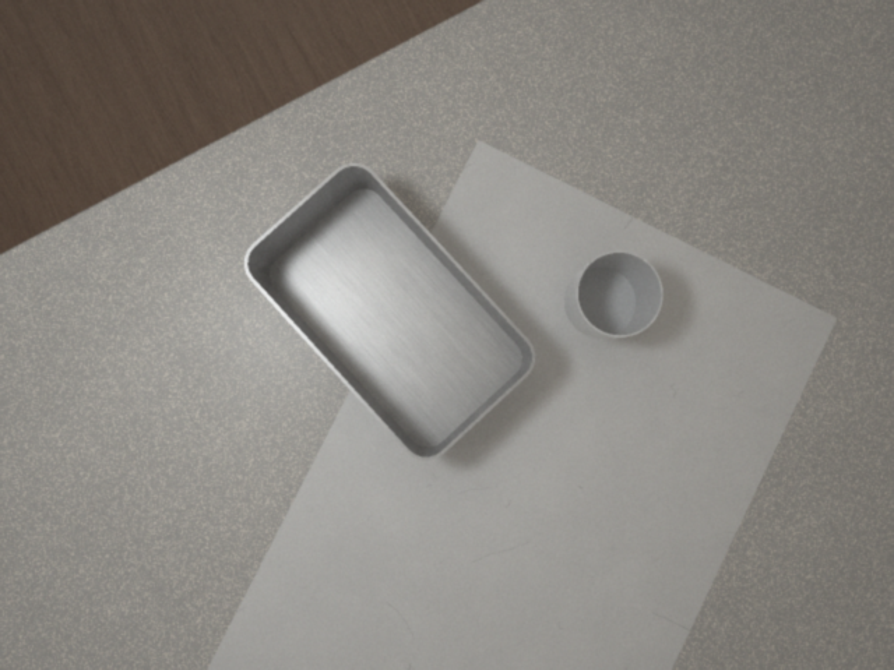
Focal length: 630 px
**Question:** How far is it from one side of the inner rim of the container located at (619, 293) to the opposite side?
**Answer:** About 0.05 m

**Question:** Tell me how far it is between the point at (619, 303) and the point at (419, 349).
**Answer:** About 0.14 m

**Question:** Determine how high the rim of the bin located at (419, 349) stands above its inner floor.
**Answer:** About 0.05 m

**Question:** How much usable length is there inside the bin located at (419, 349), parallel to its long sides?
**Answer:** About 0.17 m

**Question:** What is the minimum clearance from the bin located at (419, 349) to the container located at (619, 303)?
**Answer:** About 0.04 m

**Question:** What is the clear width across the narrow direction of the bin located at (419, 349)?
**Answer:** About 0.10 m

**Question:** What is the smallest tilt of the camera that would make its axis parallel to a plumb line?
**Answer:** About 3°

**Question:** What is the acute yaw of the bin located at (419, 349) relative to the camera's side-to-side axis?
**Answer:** About 47°

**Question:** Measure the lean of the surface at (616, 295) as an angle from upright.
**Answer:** About 90°

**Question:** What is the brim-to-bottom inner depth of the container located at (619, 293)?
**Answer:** About 0.05 m

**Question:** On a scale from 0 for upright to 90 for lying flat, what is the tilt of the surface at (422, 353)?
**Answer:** About 90°

